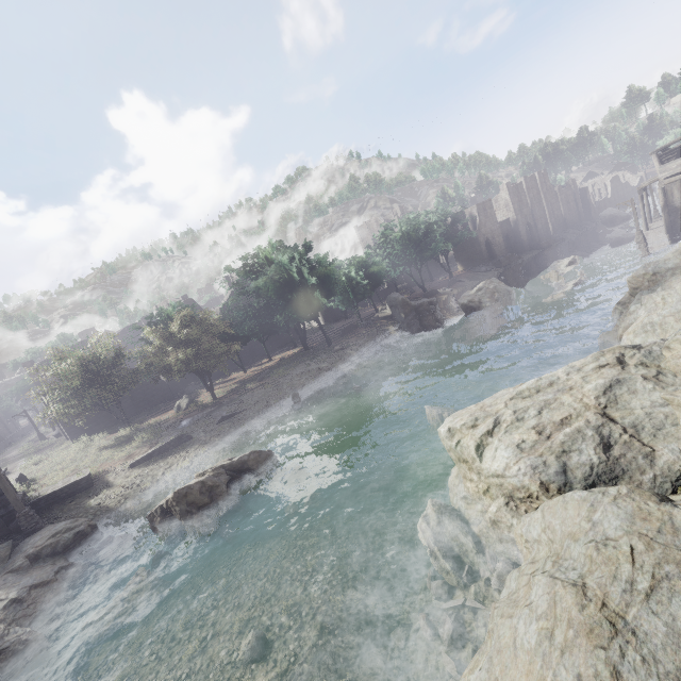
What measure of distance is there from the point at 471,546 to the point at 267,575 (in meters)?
6.78

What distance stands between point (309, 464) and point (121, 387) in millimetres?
20296

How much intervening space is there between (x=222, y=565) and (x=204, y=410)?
17354mm

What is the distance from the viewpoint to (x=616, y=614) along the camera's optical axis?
197 inches

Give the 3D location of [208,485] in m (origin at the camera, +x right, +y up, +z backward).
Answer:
(-5.88, -6.45, -15.12)

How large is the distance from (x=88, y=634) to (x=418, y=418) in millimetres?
16071

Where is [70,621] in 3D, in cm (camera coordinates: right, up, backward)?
(-1003, -1046, -1266)

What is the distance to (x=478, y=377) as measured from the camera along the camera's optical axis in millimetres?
21875

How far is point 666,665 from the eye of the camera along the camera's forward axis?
14.3 ft

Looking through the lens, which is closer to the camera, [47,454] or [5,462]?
[47,454]

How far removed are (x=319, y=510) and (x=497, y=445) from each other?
816 cm

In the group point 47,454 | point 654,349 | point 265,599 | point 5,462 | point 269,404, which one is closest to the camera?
point 654,349

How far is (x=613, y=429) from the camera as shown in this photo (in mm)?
8422

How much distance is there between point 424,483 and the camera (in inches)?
534

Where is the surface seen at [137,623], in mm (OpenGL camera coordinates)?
(-6990, -9742, -11742)

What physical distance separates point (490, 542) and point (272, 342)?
44.4 meters

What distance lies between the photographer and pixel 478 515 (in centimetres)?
980

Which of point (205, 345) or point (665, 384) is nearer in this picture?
point (665, 384)

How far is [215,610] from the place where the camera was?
35.5 ft

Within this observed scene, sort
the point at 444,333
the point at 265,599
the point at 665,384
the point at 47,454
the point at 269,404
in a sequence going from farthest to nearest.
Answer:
the point at 47,454, the point at 444,333, the point at 269,404, the point at 265,599, the point at 665,384

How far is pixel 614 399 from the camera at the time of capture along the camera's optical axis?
8984 millimetres

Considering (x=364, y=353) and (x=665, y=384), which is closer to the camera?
(x=665, y=384)

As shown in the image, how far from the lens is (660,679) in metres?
4.25
